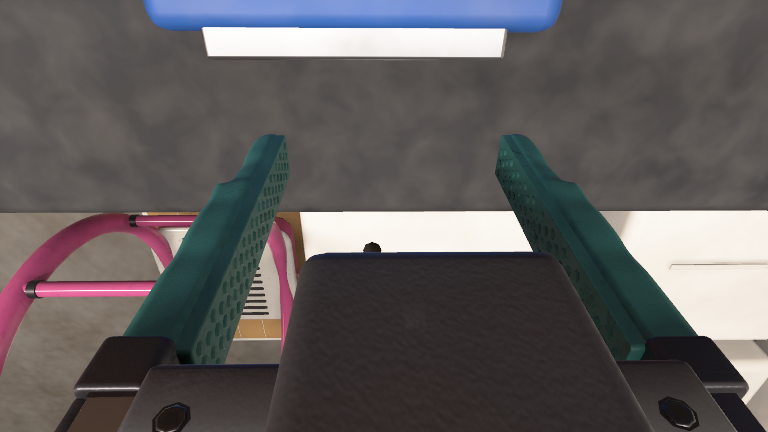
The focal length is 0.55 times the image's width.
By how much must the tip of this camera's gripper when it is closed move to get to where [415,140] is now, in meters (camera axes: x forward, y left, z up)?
(0.236, -0.026, 0.047)

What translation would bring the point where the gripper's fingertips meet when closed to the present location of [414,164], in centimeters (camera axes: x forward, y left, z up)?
(25.0, -2.6, 2.6)

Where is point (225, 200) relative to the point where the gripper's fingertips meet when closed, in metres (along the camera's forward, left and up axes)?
(-0.046, 0.048, -0.020)

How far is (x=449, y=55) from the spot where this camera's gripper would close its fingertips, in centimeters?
12.2

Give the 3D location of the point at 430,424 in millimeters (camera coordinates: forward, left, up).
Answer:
(33, -4, -16)

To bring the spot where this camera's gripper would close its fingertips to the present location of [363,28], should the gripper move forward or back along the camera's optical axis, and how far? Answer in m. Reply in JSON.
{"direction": "forward", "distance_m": 0.082}

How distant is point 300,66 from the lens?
36.4 cm

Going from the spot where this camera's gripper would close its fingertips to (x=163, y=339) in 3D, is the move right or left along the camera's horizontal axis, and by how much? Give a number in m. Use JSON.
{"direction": "left", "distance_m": 0.043}

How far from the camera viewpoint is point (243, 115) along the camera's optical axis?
1.269 ft

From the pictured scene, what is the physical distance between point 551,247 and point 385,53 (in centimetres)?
18.2

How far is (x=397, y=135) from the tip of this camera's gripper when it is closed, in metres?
0.239

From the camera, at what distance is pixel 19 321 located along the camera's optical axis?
731 mm

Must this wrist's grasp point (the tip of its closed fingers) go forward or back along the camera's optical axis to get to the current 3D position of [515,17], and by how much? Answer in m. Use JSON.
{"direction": "forward", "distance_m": 0.077}

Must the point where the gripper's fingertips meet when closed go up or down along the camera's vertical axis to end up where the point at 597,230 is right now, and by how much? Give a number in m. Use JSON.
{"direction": "down", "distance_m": 0.028}

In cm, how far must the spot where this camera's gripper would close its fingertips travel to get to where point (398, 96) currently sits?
22.8

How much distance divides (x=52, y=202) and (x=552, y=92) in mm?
496

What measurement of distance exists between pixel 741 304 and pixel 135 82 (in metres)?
1.408

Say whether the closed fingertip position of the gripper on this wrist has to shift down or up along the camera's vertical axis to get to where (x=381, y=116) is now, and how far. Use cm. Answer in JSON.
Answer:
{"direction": "up", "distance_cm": 6.6}

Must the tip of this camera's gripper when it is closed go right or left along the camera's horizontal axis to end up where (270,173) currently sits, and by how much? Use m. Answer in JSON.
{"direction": "left", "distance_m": 0.040}

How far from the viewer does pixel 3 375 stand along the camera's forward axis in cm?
200.7
